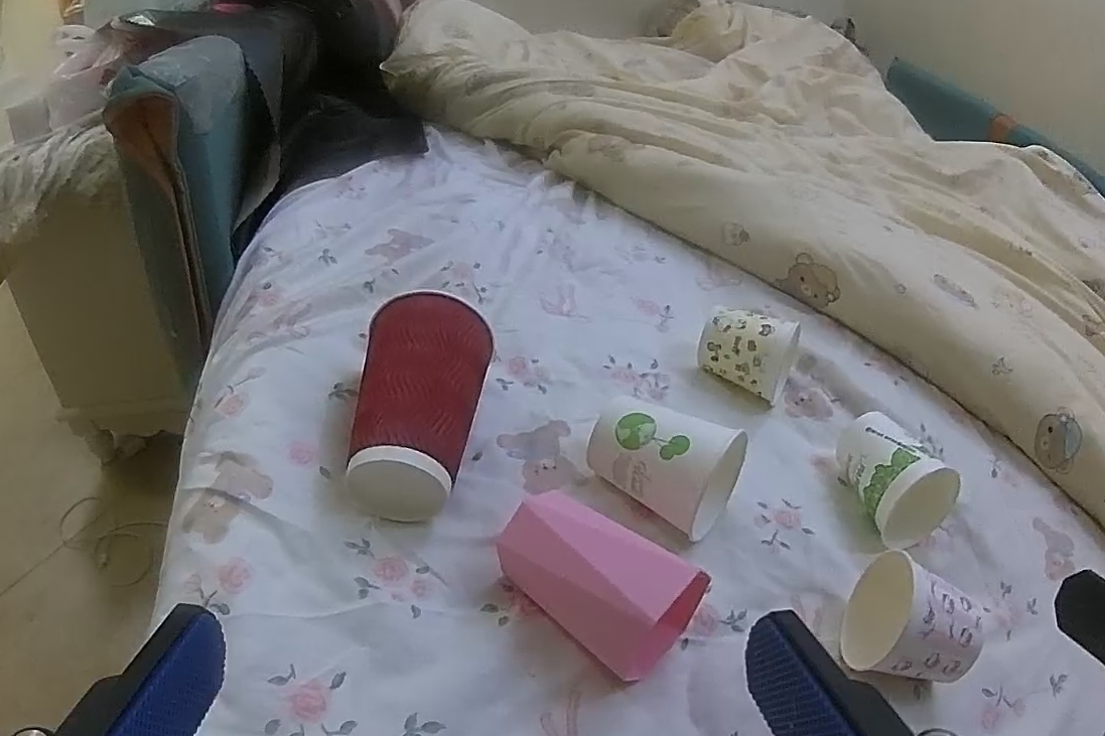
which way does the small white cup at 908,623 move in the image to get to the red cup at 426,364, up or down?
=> up
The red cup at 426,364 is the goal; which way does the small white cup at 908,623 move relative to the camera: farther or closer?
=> farther
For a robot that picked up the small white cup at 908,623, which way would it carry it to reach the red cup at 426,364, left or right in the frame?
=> left
